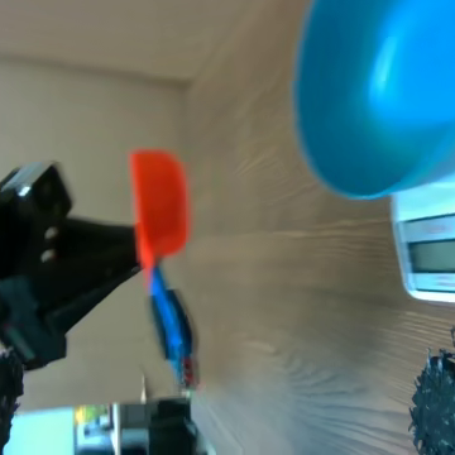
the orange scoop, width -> approx. 3 centimetres
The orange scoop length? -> approx. 6 centimetres
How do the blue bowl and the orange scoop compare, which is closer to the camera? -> the orange scoop
